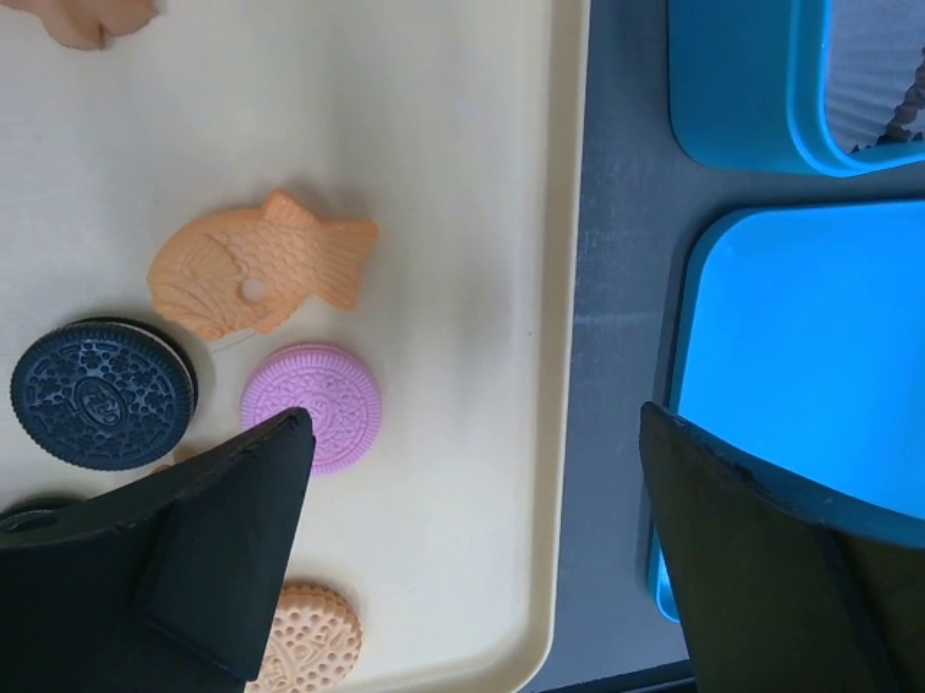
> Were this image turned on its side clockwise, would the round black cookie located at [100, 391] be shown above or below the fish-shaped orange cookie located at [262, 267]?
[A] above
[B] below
[A] above
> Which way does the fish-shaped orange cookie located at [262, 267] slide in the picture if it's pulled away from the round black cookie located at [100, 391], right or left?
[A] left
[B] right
[B] right
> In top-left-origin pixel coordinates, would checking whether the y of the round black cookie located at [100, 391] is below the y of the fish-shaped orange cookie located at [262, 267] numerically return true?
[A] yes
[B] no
[B] no
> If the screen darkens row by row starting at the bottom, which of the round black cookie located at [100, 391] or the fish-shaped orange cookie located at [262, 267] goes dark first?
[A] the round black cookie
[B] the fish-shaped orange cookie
[A] the round black cookie
